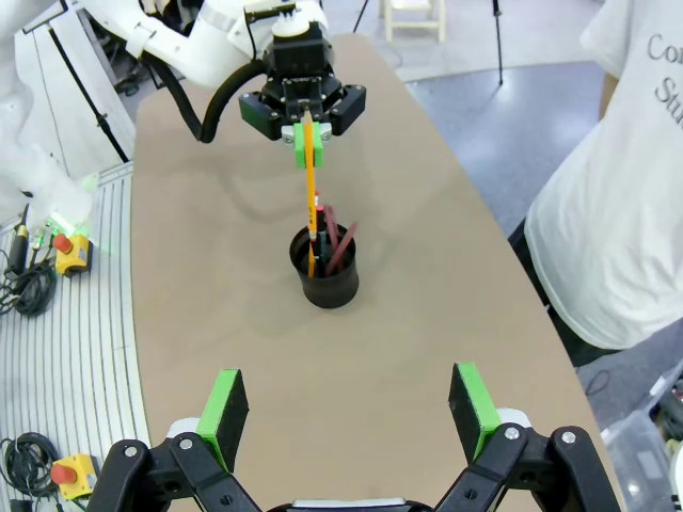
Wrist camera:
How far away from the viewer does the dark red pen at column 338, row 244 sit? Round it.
The depth is 19 inches.
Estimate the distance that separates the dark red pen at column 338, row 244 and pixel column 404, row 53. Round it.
The distance is about 95 inches.
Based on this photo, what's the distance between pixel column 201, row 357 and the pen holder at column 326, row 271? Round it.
Best guess: 9 inches.
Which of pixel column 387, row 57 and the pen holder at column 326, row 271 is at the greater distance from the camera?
That would be pixel column 387, row 57.
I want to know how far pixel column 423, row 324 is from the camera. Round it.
It's roughly 21 inches from the lens.
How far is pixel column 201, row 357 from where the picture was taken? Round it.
About 21 inches.
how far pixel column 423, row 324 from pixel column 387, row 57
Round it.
That's roughly 94 inches.
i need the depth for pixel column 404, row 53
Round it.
About 93 inches from the camera.
